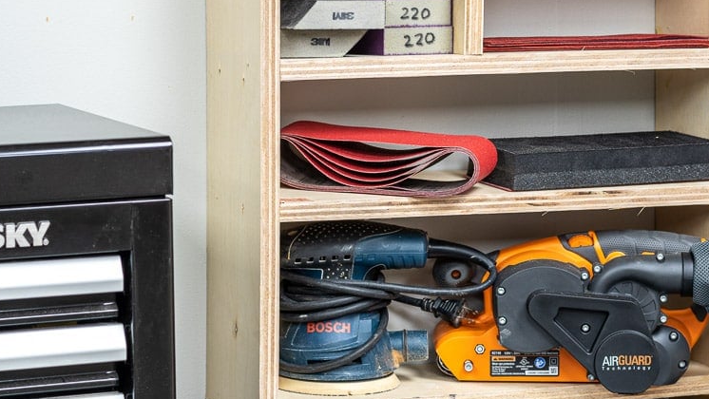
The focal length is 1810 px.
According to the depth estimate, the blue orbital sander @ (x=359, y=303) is 1.86 metres from the camera.
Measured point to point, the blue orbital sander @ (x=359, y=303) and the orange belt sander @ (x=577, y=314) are 0.22 metres apart.
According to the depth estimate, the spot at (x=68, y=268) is 1.45 metres from the camera.
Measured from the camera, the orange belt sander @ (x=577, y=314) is 1.84 metres away.
